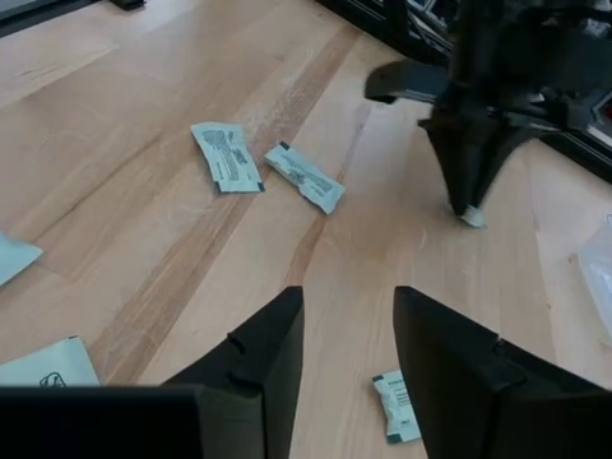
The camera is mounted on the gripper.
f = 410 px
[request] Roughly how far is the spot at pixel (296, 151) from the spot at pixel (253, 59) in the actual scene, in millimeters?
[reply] About 114 millimeters, straight-line.
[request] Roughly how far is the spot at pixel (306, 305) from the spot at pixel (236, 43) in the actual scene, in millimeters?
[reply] About 259 millimeters, straight-line.
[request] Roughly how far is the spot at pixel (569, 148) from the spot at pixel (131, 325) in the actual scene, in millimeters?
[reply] About 568 millimeters, straight-line.
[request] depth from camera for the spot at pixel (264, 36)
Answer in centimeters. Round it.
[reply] It's about 40 centimeters away.
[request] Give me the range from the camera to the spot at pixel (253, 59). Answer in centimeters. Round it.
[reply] 36 centimeters.
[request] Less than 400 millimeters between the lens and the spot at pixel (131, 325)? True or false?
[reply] True
